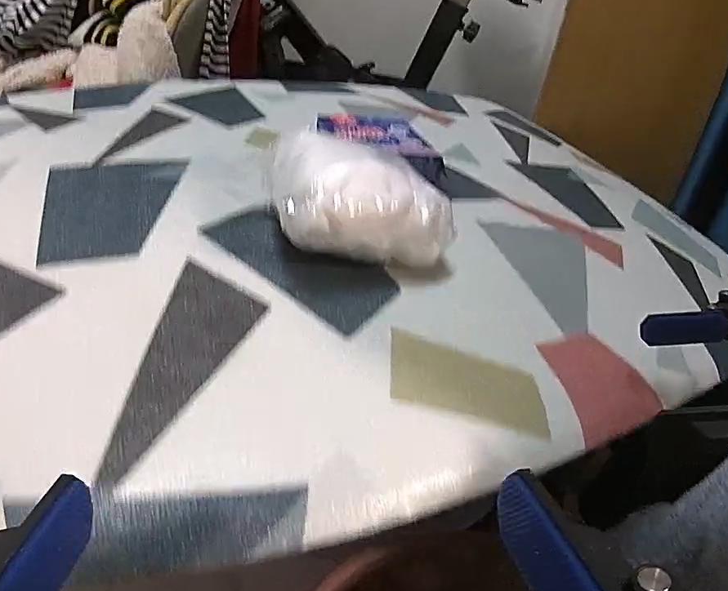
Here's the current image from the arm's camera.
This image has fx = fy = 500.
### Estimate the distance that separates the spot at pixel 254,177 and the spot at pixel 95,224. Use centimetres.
Approximately 13.4 cm.

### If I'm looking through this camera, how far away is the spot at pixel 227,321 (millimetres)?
Approximately 246 mm.

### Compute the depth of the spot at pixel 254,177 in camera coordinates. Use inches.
Approximately 15.0 in.

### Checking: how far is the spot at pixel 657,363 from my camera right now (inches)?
Approximately 11.9 in.

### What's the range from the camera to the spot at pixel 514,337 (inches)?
Approximately 11.3 in.

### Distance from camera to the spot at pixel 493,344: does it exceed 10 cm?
Yes.

